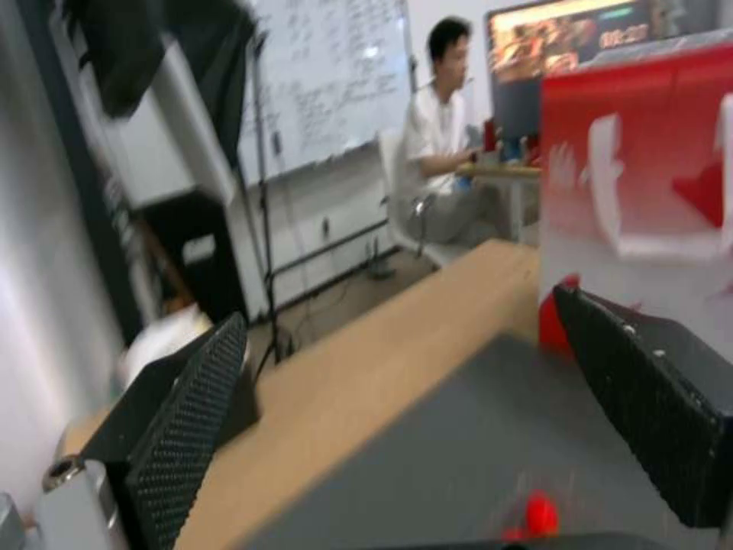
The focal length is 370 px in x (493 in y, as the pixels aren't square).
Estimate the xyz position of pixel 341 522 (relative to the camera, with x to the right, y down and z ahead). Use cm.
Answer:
(-2.5, 19.9, 39.8)

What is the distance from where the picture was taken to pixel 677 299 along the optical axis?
38.4 cm

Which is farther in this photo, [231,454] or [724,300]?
[231,454]

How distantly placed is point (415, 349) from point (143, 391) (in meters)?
0.568

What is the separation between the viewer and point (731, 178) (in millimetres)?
313

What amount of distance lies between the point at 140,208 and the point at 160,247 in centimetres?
20.6

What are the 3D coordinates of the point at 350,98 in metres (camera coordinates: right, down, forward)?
(-0.097, -0.929, 2.580)

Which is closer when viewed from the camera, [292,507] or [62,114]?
[292,507]

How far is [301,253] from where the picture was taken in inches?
110.81

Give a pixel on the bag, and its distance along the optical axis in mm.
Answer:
[633, 152], 372 mm

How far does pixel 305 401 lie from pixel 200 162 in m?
0.679

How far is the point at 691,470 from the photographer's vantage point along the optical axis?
0.071 m

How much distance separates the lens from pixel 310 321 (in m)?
2.576

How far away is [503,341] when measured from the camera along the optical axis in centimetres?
59.0

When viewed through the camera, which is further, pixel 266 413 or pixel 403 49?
pixel 403 49

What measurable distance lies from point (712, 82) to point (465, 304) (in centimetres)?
44.8

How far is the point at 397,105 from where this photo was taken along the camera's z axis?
2.789 metres

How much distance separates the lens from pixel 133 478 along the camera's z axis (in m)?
0.067
